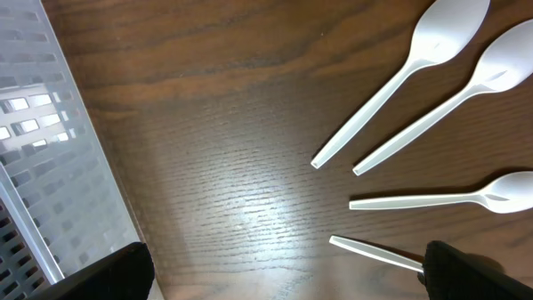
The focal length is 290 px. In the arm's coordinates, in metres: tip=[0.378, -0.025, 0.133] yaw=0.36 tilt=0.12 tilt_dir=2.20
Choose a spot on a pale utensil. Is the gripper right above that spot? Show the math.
Pale utensil: pixel (522, 190)
Spot straight below the gripper: (288, 146)
Gap right in the picture: about 0.189 m
Gap up in the picture: about -0.033 m
Picture right, in the arm's axes = (cos(yaw), sin(yaw)) = (cos(0.36), sin(0.36)) = (0.936, 0.352)
Picture up, in the arm's axes = (-sin(yaw), cos(yaw)) = (-0.352, 0.936)
Move = gap right * picture right + gap up * picture up = 0.189 * (0.936, 0.352) + (-0.033) * (-0.352, 0.936) = (0.189, 0.036) m
Goal = tip + move = (0.378, -0.025) + (0.189, 0.036) = (0.567, 0.011) m
Distance to move = sqrt(0.189^2 + 0.036^2) = 0.192 m
Lined up (within 0.02 m)? 0.192 >= 0.02, so no
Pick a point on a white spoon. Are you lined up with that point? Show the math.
White spoon: pixel (449, 22)
Spot straight below the gripper: (288, 146)
Gap right in the picture: about 0.107 m
Gap up in the picture: about 0.090 m
Picture right, in the arm's axes = (cos(yaw), sin(yaw)) = (cos(0.36), sin(0.36)) = (0.936, 0.352)
Picture up, in the arm's axes = (-sin(yaw), cos(yaw)) = (-0.352, 0.936)
Move = gap right * picture right + gap up * picture up = 0.107 * (0.936, 0.352) + 0.090 * (-0.352, 0.936) = (0.068, 0.122) m
Goal = tip + move = (0.378, -0.025) + (0.068, 0.122) = (0.446, 0.097) m
Distance to move = sqrt(0.068^2 + 0.122^2) = 0.140 m
Lined up (within 0.02 m)? 0.140 >= 0.02, so no
